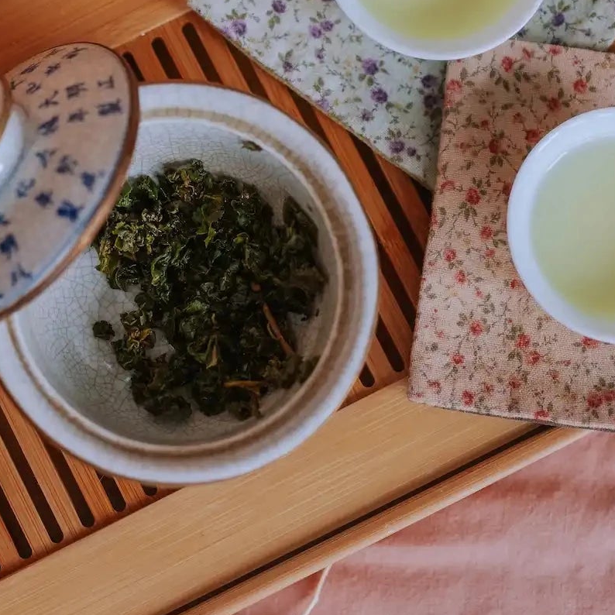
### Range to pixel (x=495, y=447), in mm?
about 468 millimeters

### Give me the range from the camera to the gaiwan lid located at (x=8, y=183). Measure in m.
about 0.40 meters

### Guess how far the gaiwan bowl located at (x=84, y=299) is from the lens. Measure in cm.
about 46 centimeters

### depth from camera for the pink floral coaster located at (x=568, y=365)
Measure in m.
about 0.46 meters

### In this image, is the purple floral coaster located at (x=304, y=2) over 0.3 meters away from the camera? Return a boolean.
true

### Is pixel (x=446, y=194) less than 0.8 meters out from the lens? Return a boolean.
true

